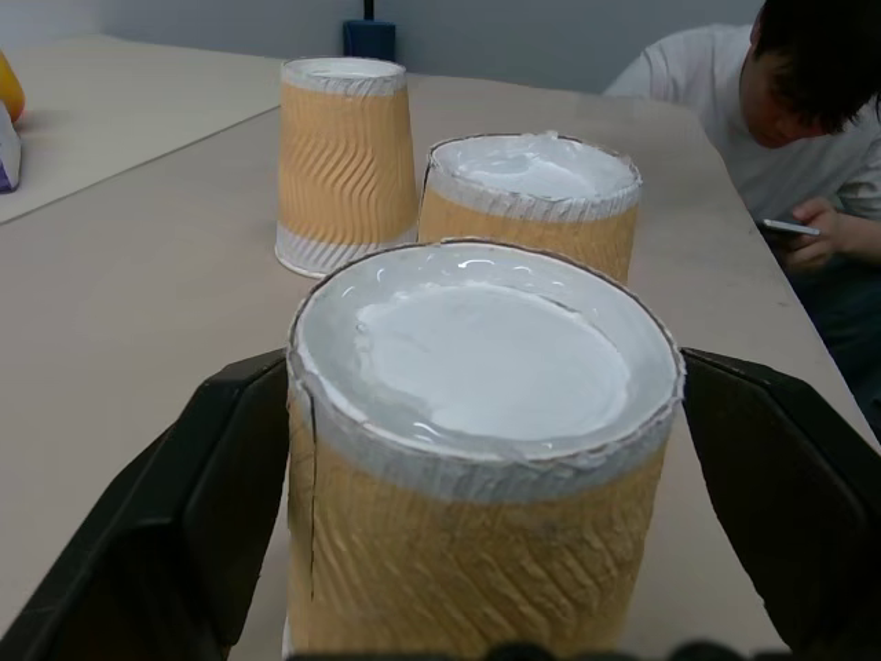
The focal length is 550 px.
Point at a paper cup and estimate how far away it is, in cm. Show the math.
Position in the image: (347, 185)
Edge pixels: (280, 164), (412, 169)
Size in the image = sqrt((412 - 280)**2 + (169 - 164)**2) = 132 px
Physical size ~ 5.6 cm
Distance = focal length * physical size / size in the image = 550 * 5.6 / 132 = 23.3 cm
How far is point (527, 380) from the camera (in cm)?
7.3
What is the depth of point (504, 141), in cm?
14.9
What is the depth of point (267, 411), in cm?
8.1
